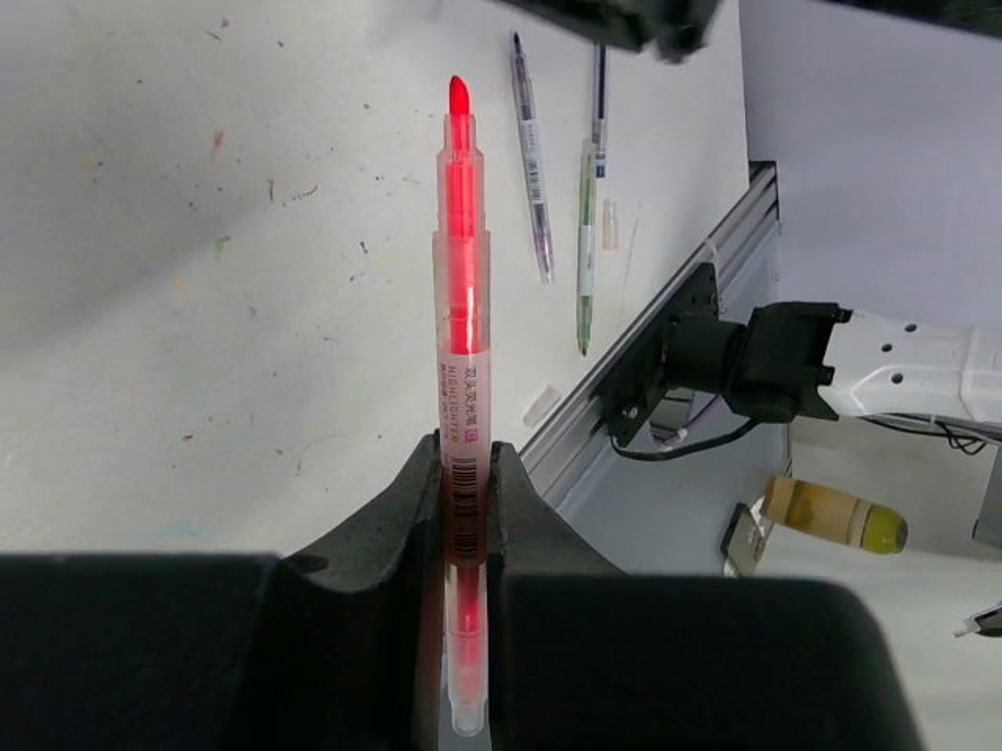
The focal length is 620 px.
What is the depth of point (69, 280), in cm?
20.6
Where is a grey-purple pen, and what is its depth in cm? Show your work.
Pixel: (520, 71)
Opposite edges: (515, 33), (548, 281)
Apparent span = sqrt((548 - 515)^2 + (281 - 33)^2) = 250 px
Actual span: about 14.4 cm
Distance from the camera = focal length * actual span / apparent span = 620 * 14.4 / 250 = 35.7 cm
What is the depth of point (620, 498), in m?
0.545
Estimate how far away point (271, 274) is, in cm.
26.1
